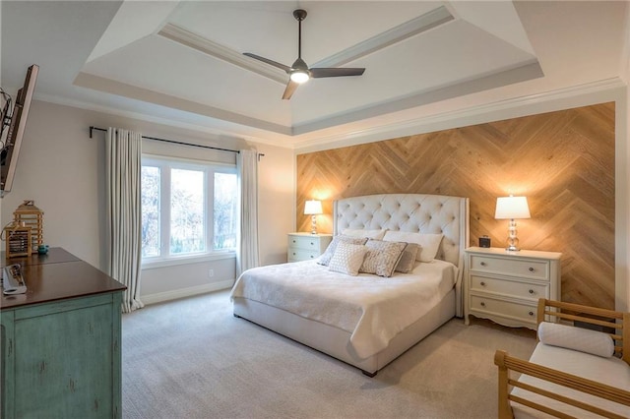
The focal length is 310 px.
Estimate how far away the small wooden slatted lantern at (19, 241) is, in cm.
245.5
